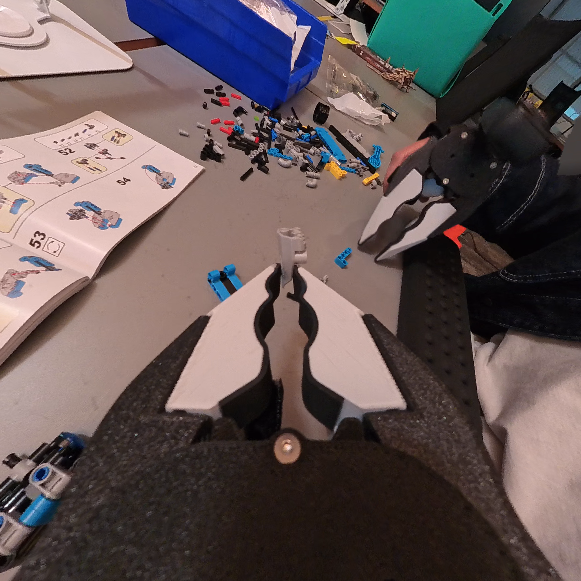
**Could you tell me how far apart the surface at (425,332) and the surface at (158,150) really are?
[1] 59.1 cm [2] 36.4 cm [3] 95.8 cm [4] 22.5 cm**
2

**Which of the surface at (556,434) and the surface at (569,194) is at the greater distance from the camera?
[1] the surface at (569,194) [2] the surface at (556,434)**
1

**Quick one: the surface at (158,150) nearer the lens than the surface at (32,334)?
[1] No [2] Yes**
1

**How far into the scene is the surface at (529,435), counting from the camera?
[1] 23.3 cm [2] 36.1 cm**
1

**camera to the surface at (196,419) distance pls
[1] 0.7 cm [2] 1.4 cm [3] 3.0 cm [4] 6.0 cm**
4

**In this picture, how far from the camera is the surface at (425,332)?
[1] 43.2 cm [2] 27.1 cm**
2

**Between the surface at (556,434) and the surface at (529,435), how far is it?
[1] 1.9 cm [2] 3.7 cm**
1

